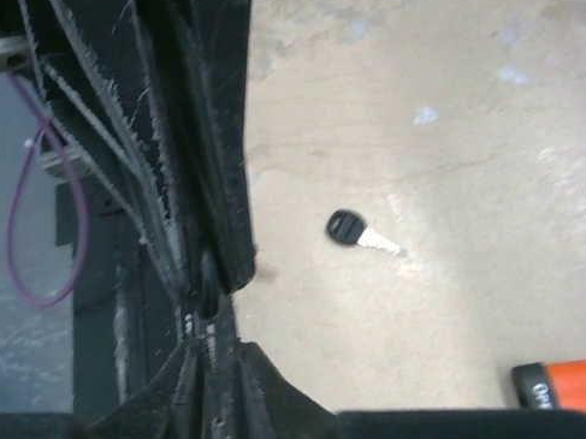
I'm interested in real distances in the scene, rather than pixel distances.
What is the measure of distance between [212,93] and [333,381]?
29.7cm

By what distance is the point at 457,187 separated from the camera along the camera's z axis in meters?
0.41

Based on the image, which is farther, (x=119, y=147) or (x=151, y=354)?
(x=151, y=354)

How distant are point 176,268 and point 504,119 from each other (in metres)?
0.35

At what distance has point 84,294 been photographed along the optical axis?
440mm

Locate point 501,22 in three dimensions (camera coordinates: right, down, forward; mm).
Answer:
(166, -159, 450)

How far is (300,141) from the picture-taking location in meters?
0.46

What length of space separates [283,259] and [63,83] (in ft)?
0.96

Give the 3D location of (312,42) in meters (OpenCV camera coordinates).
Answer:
(0.016, -0.161, 0.489)

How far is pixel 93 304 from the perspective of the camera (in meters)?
0.43

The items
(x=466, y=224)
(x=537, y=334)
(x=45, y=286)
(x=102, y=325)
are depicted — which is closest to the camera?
(x=537, y=334)

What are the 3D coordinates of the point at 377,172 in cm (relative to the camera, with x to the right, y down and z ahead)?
(6.5, -3.7, 42.8)

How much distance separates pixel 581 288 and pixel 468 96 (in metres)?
0.17

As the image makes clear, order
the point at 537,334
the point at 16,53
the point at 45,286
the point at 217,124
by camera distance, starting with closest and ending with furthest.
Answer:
the point at 217,124 → the point at 16,53 → the point at 537,334 → the point at 45,286

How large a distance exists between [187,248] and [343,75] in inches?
14.44

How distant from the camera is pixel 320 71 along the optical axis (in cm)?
47.5

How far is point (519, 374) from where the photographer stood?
337 mm

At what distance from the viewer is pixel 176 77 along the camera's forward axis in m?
0.12

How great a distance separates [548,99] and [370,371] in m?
0.24

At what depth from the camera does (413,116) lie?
0.44 metres

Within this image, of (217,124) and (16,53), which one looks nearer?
(217,124)

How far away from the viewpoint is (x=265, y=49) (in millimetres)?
499
